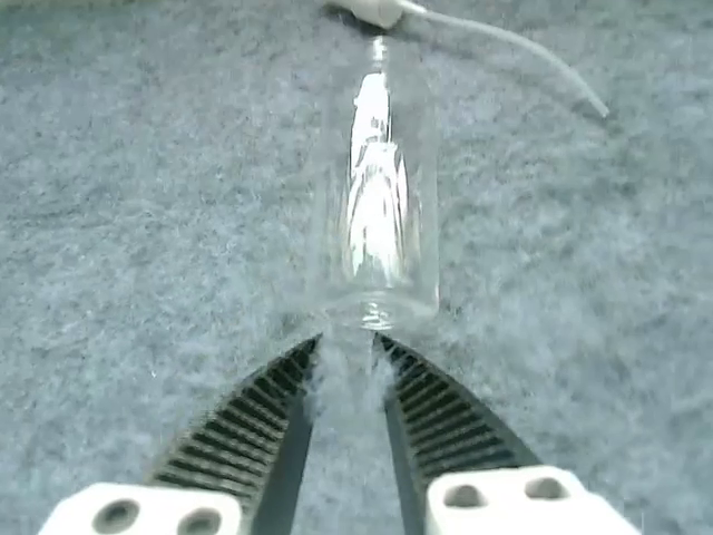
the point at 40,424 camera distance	17.6 cm
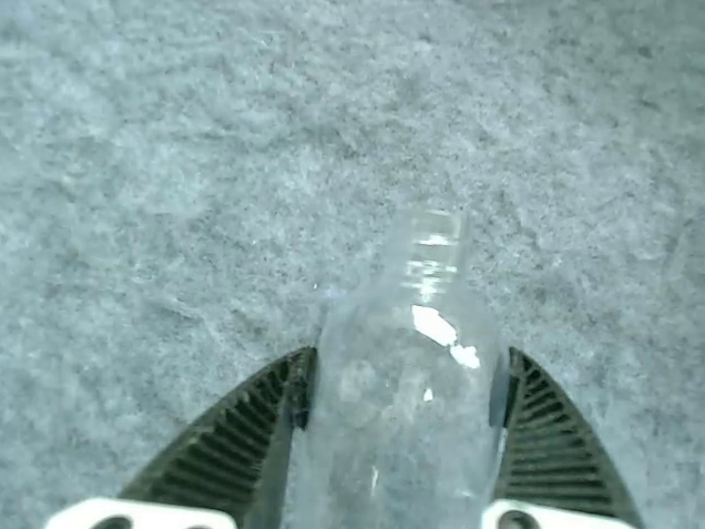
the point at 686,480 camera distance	14.8 cm
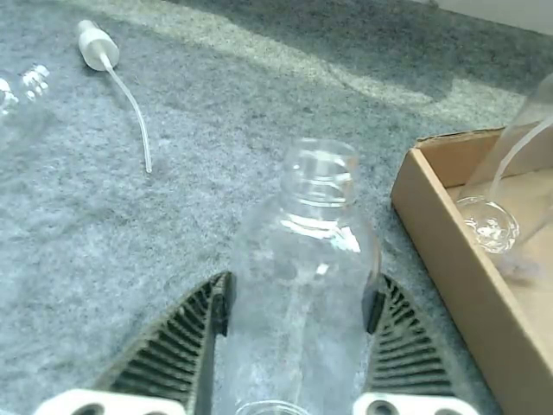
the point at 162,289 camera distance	18.3 cm
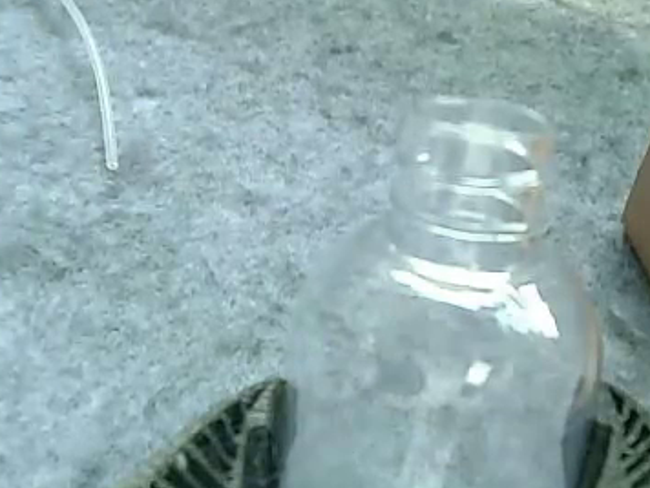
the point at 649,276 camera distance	20.6 cm
